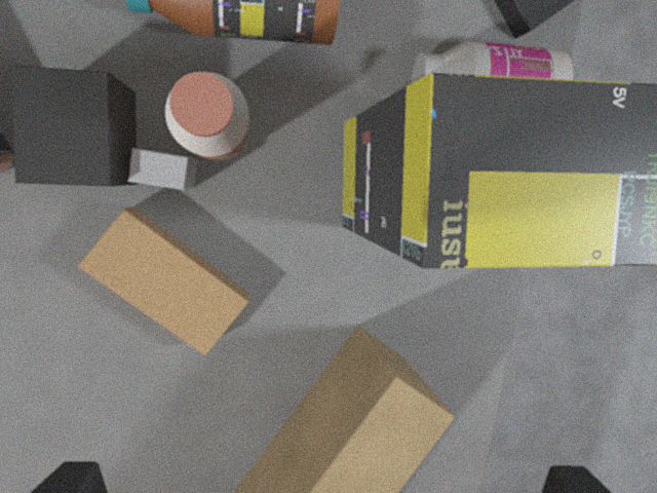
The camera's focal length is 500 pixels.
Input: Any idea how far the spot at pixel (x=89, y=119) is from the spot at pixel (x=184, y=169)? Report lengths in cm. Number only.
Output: 6.0
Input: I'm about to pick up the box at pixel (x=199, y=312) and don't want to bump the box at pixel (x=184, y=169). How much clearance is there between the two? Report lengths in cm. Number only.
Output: 2.1
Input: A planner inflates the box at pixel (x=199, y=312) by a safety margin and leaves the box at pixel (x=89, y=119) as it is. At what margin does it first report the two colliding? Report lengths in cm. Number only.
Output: 1.6
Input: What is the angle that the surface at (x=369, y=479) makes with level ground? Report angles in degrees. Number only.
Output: 0
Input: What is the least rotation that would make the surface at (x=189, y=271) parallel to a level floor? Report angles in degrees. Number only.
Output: 0
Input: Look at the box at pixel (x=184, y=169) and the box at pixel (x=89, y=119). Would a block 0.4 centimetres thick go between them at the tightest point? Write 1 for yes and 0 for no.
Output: 1
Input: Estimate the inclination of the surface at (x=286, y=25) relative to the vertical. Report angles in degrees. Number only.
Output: 37
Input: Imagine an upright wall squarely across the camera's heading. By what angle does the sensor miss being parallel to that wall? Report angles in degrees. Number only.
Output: 78
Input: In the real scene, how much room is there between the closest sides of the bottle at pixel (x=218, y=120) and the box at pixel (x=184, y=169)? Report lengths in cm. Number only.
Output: 0.4
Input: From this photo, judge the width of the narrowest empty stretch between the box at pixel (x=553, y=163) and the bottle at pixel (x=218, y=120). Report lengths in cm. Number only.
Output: 7.3
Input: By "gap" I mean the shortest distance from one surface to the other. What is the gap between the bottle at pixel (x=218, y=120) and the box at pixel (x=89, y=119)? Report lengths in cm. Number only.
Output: 3.4
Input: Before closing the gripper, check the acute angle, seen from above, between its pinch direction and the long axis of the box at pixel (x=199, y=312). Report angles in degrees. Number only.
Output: 39
